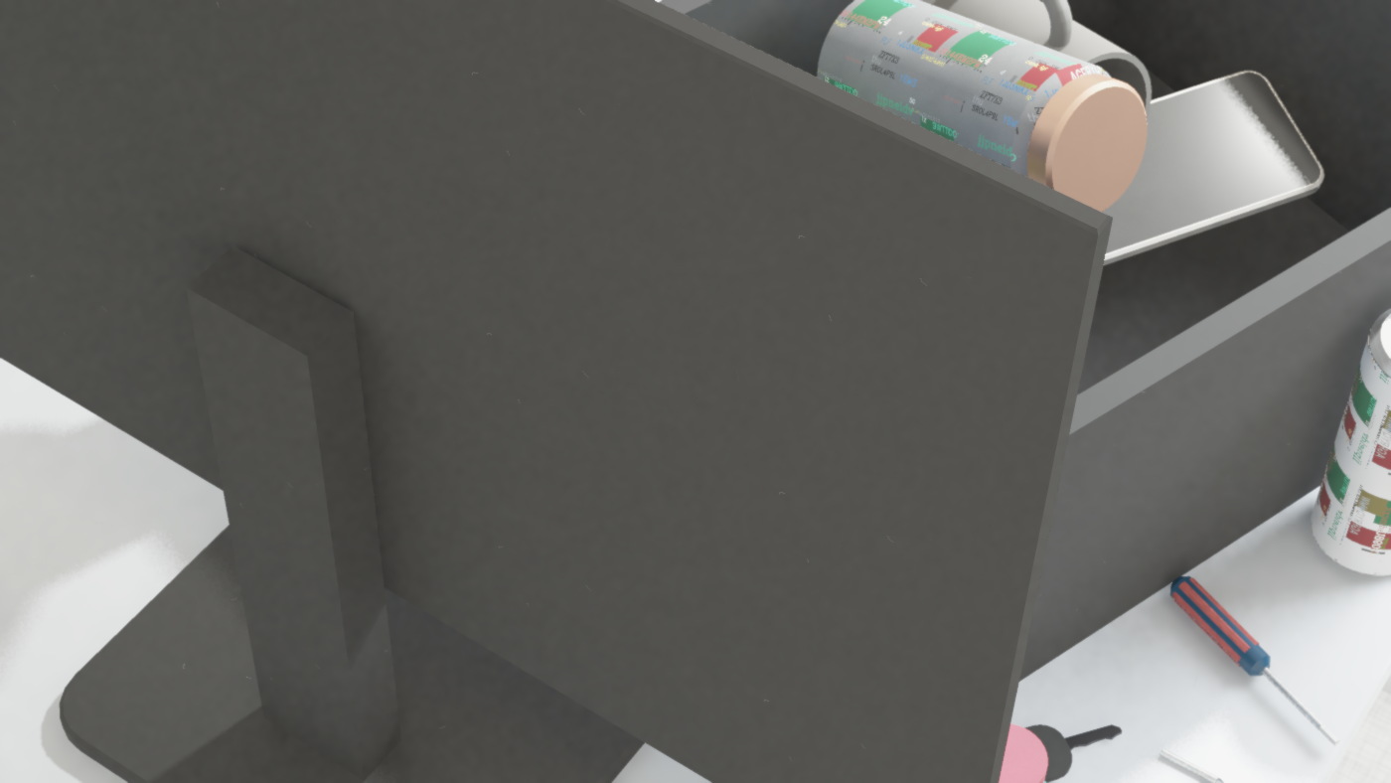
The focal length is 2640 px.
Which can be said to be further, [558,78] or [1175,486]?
[1175,486]

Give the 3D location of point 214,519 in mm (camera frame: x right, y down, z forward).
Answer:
(-221, 59, 1214)

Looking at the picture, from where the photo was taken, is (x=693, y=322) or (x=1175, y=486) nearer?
(x=693, y=322)

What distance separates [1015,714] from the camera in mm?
1154

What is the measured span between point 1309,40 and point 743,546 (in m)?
0.57

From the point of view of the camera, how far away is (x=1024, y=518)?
0.78m

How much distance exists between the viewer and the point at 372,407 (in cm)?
96.1

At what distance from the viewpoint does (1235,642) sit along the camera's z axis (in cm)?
116.7

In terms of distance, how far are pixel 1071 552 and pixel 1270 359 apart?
117 millimetres

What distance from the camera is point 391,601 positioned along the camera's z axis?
3.851 feet

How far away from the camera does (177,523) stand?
121.2 cm

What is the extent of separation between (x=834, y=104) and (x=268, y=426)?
1.073 ft

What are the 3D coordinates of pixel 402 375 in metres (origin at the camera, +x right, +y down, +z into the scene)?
(-0.103, -0.006, 0.933)

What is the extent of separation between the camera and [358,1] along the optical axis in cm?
80.5

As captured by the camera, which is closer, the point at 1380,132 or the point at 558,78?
the point at 558,78

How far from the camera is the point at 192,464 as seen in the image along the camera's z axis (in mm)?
1078

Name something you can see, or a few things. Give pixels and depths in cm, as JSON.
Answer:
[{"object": "screwdriver", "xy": [1235, 641], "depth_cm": 116.7}]

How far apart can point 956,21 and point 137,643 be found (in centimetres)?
45.5
